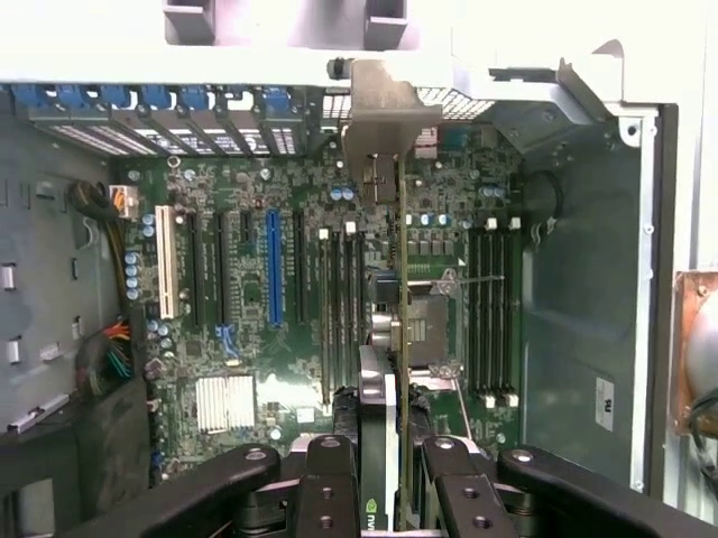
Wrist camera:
Depth check: is point x=386, y=471 in front of point x=663, y=22 from the camera's point of view? Reply YES or NO. -> YES
Point x=638, y=239 and point x=150, y=25: which one is nearer to the camera? Reply in plain English. -> I'd say point x=638, y=239.
Point x=692, y=448 is how far from the camera? Reply in plain English. -> Roughly 0.435 m from the viewpoint.
Length of the straight line joining point x=386, y=471 and point x=703, y=374? Reply in plain English. -> It's about 0.413 m.
Depth estimate for point x=703, y=374, please. Reply in plain English. -> It's roughly 0.399 m from the lens.
